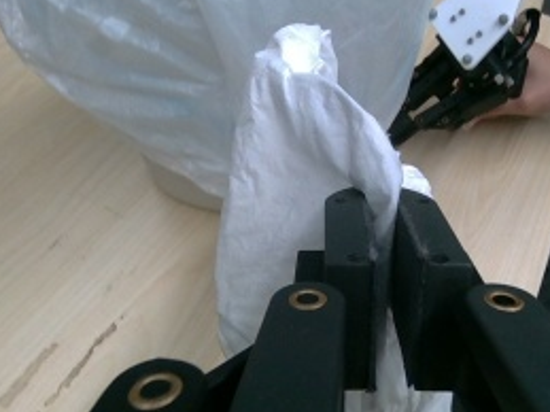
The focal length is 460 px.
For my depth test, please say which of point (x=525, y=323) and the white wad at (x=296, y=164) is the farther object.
the white wad at (x=296, y=164)
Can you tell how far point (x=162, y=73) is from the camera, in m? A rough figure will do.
about 0.21 m
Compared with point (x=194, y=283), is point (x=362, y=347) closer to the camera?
yes
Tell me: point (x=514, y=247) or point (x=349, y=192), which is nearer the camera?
point (x=349, y=192)
